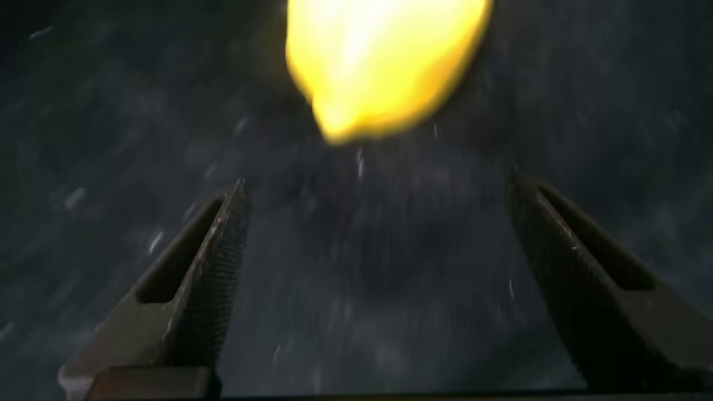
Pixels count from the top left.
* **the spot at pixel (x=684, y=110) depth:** 0.194 m
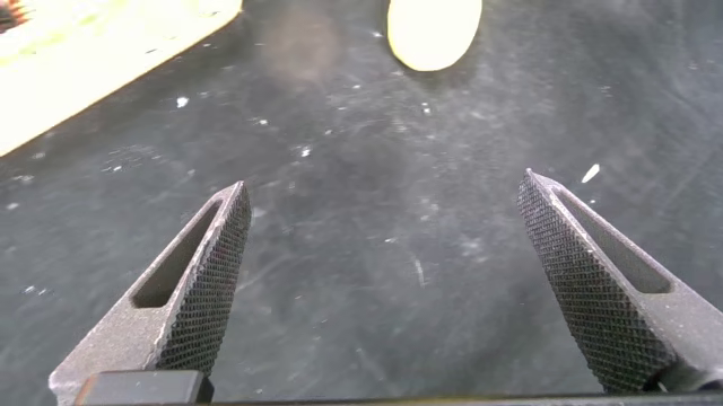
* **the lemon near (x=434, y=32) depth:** 0.265 m
